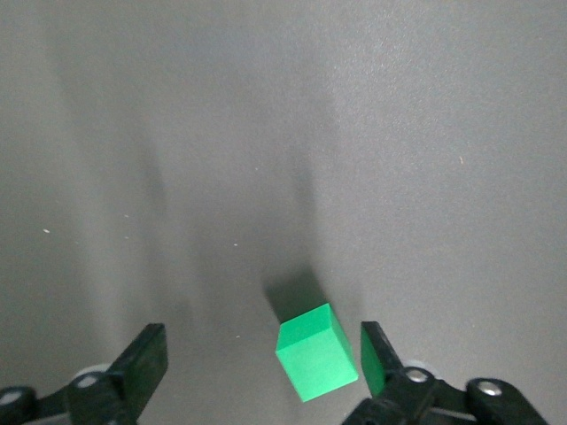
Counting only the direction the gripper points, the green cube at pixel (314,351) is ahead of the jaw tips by 2.4 cm.
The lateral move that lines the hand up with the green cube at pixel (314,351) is 2.6 cm right.
